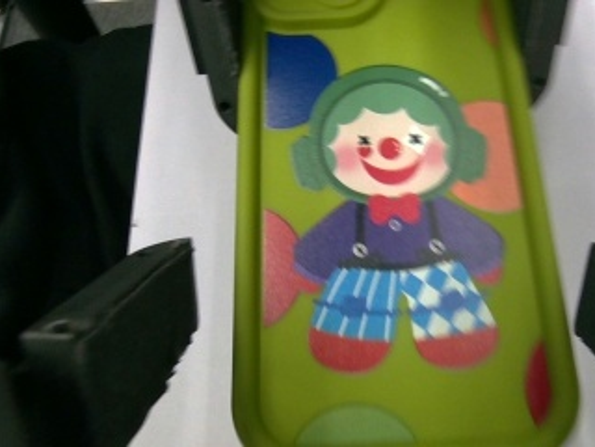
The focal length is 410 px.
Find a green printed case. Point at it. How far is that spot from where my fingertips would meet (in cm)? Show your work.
Where the fingertips would meet: pixel (377, 247), depth: about 11.2 cm
Green printed case: pixel (402, 349), depth: about 8.8 cm
Forward = object depth - fingertip depth = 8.8 - 11.2 = -2.4 cm
Right of the fingertips: about 0.4 cm
Down from the fingertips: about 2.1 cm
Straight-line distance = sqrt(forward^2 + right^2 + down^2) = sqrt((-2.4)^2 + 0.4^2 + 2.1^2) = 3.2 cm
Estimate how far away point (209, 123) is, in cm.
20.2
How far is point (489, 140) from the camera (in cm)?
10.1
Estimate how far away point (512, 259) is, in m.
0.093
